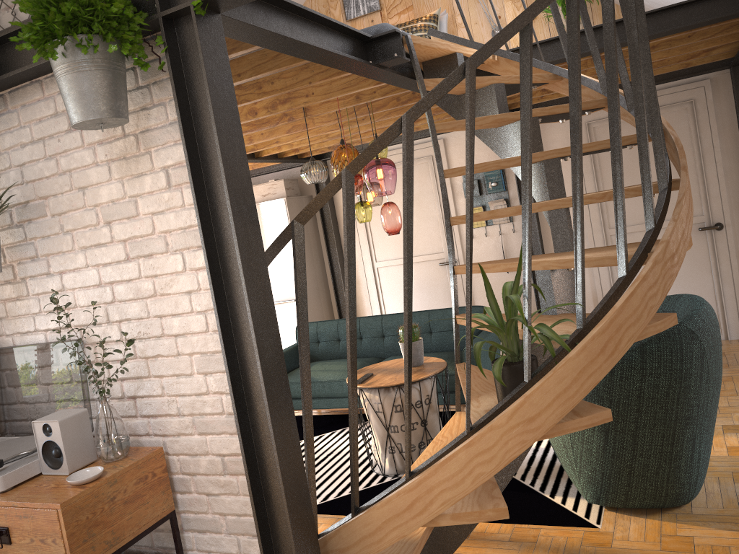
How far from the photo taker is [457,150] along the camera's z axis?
6566 millimetres

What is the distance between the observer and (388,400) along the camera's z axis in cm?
393

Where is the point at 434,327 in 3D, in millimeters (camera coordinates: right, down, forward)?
(544, 650, 5328)

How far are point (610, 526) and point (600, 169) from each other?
3771mm

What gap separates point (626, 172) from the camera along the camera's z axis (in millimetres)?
5910

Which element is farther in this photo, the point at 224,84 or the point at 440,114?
the point at 440,114

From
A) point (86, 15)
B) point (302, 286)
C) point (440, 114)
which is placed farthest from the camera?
point (440, 114)

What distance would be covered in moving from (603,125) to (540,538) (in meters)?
4.10

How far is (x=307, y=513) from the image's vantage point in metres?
2.07

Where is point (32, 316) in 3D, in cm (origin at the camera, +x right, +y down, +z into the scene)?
(-132, 26, 252)

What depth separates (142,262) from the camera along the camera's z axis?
2240 millimetres

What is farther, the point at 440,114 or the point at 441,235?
the point at 441,235

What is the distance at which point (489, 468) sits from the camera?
6.55 feet

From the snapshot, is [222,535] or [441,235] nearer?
[222,535]

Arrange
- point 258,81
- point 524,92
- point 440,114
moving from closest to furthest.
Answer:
point 524,92, point 258,81, point 440,114

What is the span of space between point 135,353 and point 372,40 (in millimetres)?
1842

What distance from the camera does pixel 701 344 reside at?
2888 mm

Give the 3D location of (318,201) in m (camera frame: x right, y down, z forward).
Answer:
(-0.17, -0.16, 2.11)

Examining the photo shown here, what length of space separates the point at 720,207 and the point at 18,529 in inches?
223

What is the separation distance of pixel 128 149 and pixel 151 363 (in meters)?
0.76

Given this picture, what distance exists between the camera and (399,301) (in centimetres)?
703

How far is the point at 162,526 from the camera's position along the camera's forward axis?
2.35 meters

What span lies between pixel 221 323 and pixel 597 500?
2190 millimetres
